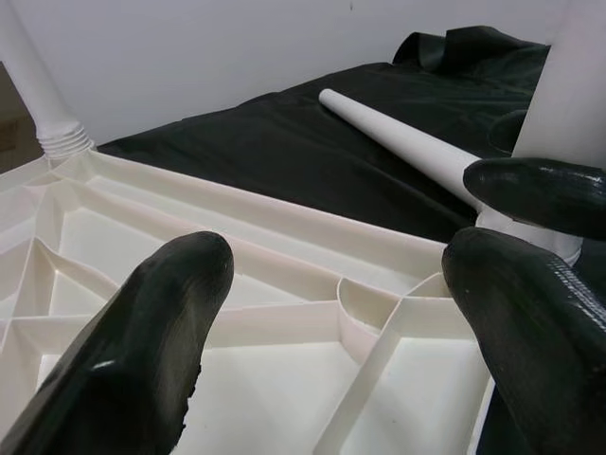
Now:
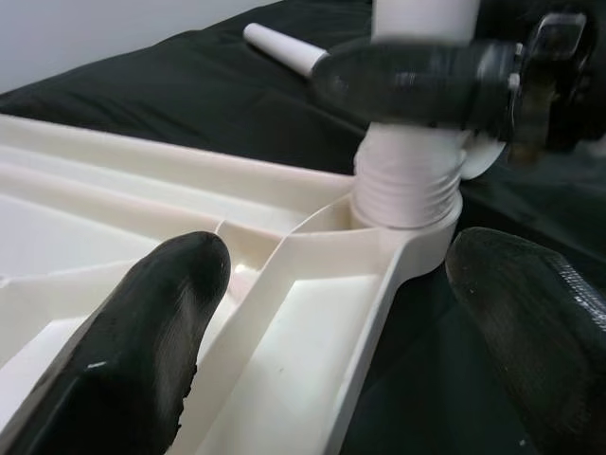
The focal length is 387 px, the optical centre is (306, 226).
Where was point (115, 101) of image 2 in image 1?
[208, 153]
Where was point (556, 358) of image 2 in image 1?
on the gripper
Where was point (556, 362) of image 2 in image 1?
on the gripper
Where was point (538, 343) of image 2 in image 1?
on the gripper
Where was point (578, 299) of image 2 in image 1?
on the gripper
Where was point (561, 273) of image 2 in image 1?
on the gripper
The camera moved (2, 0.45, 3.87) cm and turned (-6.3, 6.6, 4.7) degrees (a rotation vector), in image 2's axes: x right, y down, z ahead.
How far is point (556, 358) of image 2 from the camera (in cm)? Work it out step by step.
In image 1: it moves with the camera, so can't triangulate
Depth by eye ≈ 6.3 cm
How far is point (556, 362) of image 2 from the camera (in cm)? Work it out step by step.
In image 1: it moves with the camera, so can't triangulate
Depth by eye ≈ 6.3 cm
